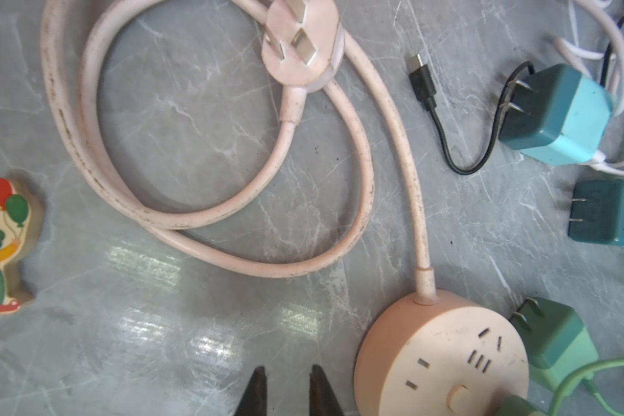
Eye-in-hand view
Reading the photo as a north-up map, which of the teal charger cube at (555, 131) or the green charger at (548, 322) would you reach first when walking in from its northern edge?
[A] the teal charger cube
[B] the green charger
[A] the teal charger cube
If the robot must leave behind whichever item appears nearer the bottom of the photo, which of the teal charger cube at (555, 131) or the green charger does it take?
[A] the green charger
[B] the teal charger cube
[B] the teal charger cube
